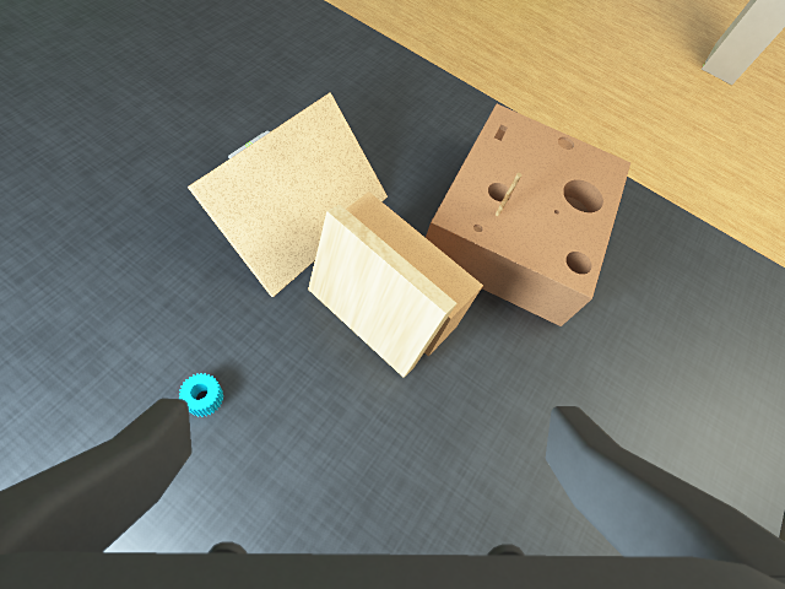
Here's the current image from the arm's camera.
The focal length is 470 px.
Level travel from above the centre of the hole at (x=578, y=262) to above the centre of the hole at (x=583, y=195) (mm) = 87
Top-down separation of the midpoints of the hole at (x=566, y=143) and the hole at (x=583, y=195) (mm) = 75
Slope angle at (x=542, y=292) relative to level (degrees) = 90
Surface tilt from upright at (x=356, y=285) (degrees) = 12
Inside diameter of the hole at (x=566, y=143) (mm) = 19
